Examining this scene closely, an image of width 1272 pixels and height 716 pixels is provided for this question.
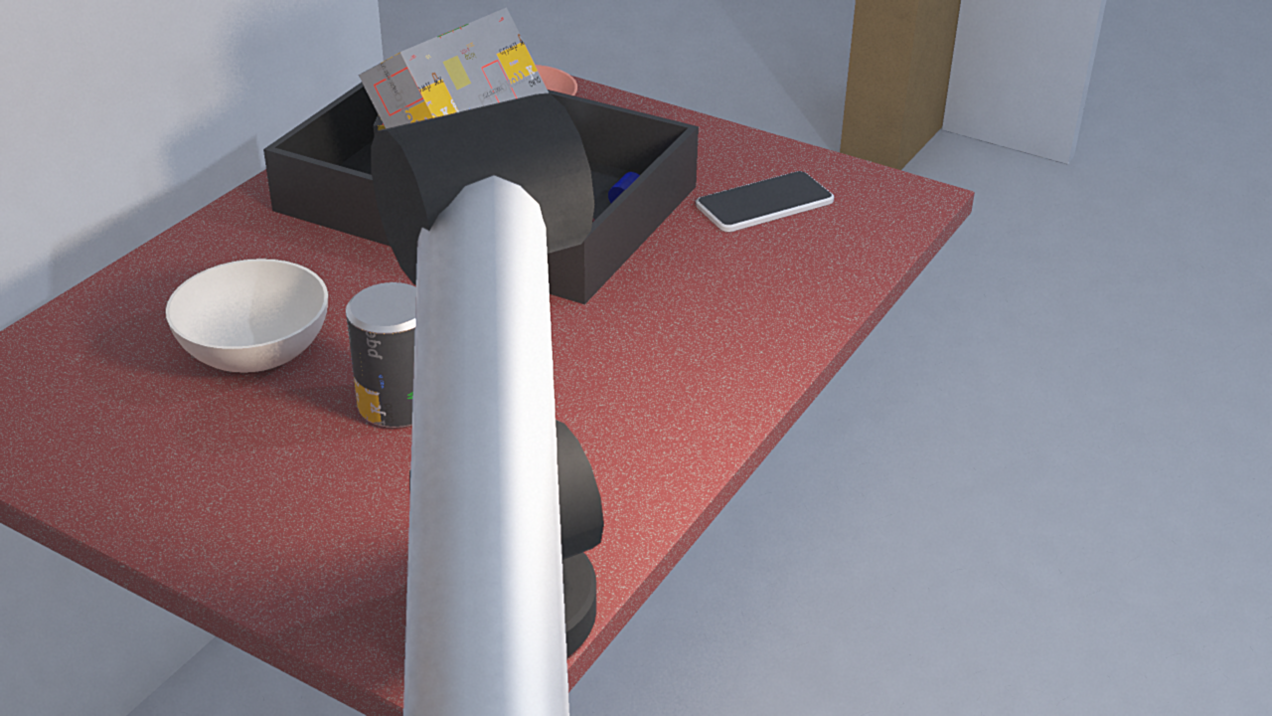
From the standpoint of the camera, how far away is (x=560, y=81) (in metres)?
1.870

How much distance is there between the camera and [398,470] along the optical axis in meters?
1.310

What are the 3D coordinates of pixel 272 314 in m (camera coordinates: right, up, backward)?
(-0.349, 0.042, -1.477)

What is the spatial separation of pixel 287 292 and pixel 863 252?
0.585m

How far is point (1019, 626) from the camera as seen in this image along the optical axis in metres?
2.222

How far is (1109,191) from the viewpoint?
322.8 cm

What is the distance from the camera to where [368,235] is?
160.1cm

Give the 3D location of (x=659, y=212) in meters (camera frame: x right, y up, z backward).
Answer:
(0.025, 0.154, -1.623)

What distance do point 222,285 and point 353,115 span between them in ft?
1.092

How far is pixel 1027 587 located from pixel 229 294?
1329 millimetres

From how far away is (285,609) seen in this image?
1178mm

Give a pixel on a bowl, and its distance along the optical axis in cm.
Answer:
(248, 313), 147.6 cm

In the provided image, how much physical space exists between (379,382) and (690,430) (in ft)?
0.901

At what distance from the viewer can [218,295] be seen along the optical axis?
4.814 ft

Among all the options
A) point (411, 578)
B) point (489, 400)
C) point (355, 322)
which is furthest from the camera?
point (355, 322)

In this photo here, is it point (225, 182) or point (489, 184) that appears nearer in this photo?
point (489, 184)

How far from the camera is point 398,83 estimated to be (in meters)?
1.532

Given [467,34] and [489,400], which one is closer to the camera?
[489,400]
